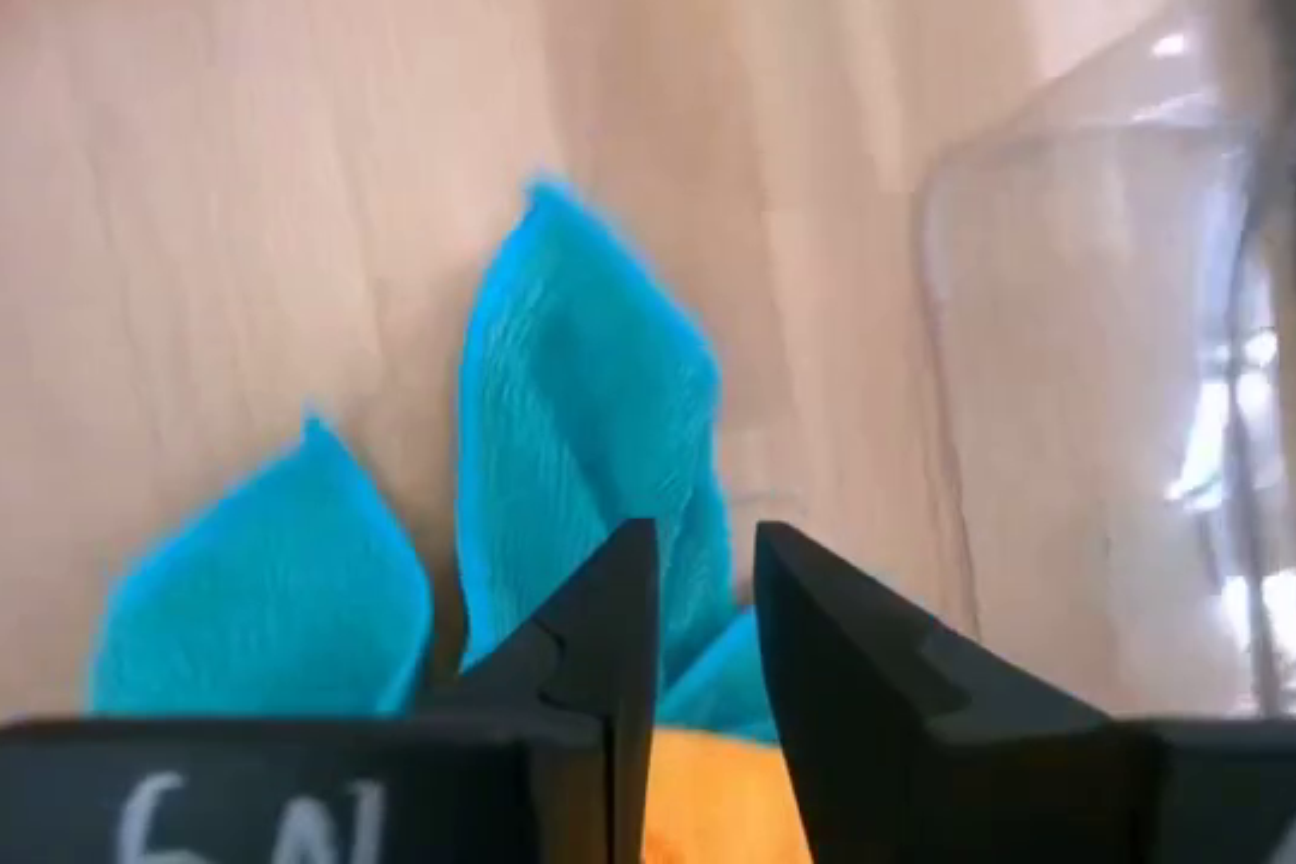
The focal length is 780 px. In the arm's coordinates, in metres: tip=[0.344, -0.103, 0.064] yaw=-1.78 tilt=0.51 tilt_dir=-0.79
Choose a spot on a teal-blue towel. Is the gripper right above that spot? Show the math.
Teal-blue towel: at (574, 421)
Spot straight below the gripper: (602, 531)
Offset right in the picture ≈ -0.009 m
Offset up in the picture ≈ 0.024 m
Picture right, in the arm's axes = (cos(yaw), sin(yaw)) = (cos(-1.78), sin(-1.78)) = (-0.208, -0.978)
Picture up, in the arm's axes = (-sin(yaw), cos(yaw)) = (0.978, -0.208)
Move = offset right × picture right + offset up × picture up = -0.009 × (-0.208, -0.978) + 0.024 × (0.978, -0.208) = (0.025, 0.004) m
New position = tip + move = (0.344, -0.103) + (0.025, 0.004) = (0.369, -0.099) m
Distance to move = √(0.025² + 0.004²) = 0.025 m
Lined up (within 0.02 m)? 0.025 ≥ 0.02, so no
